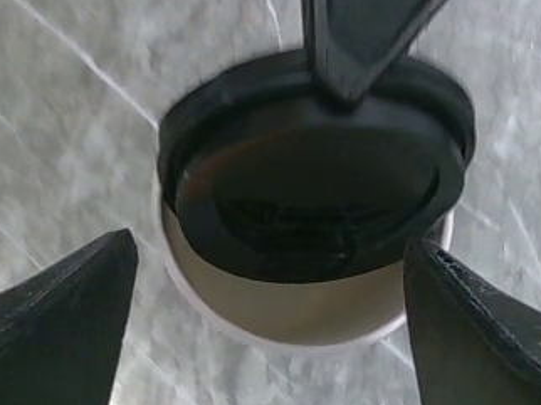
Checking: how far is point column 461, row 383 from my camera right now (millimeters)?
102 mm.

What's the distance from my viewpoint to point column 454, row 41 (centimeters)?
32.7 cm.

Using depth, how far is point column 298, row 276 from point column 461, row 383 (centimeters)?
9.1 cm.

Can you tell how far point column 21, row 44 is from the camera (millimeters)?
304 mm.

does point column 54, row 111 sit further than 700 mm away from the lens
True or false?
False.

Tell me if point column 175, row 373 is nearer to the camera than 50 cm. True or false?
True.

